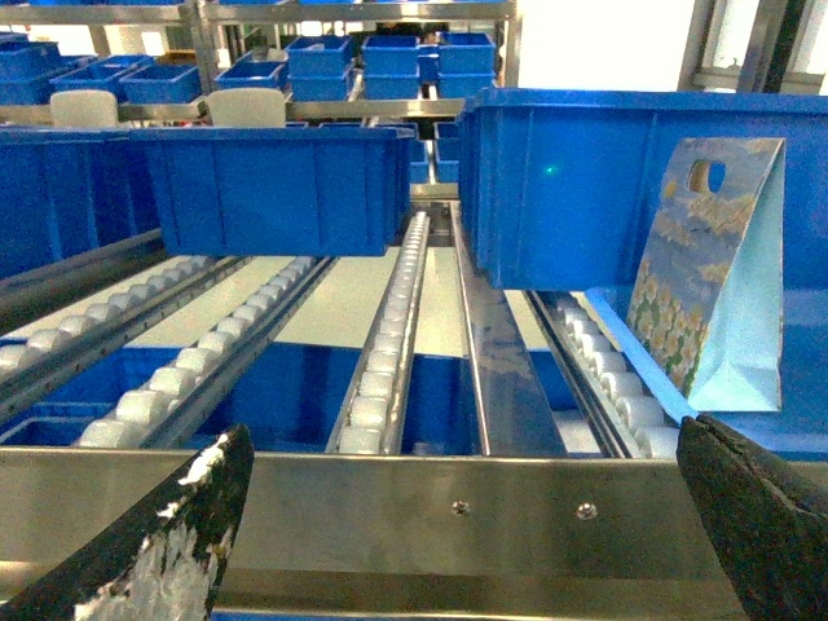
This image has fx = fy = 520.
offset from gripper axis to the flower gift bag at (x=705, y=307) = right by 15.0 centimetres / down by 7.2 centimetres
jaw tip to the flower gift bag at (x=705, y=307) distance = 24.4 centimetres
